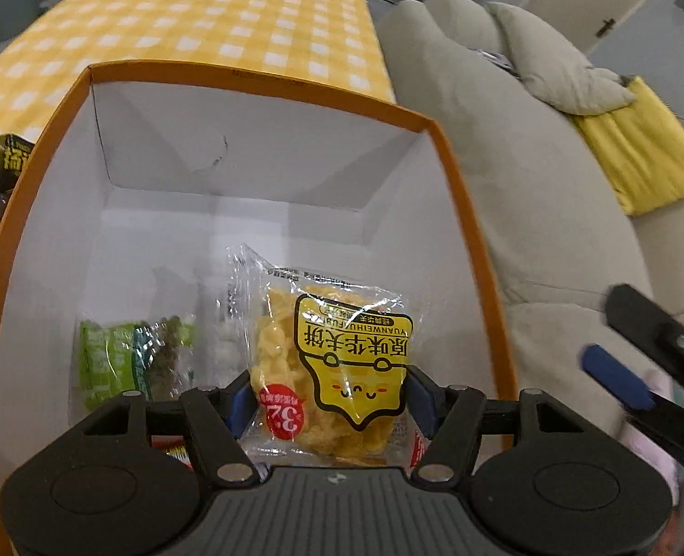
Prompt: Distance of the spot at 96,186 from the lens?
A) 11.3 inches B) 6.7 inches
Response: B

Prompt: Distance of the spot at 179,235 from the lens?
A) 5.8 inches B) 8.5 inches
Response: B

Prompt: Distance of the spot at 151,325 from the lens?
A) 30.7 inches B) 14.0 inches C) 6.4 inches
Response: C

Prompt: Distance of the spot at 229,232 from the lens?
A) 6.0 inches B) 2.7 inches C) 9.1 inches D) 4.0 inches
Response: C

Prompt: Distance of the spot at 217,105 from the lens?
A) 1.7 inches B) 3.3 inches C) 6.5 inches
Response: C

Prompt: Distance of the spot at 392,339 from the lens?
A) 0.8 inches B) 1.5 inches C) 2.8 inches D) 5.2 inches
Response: D

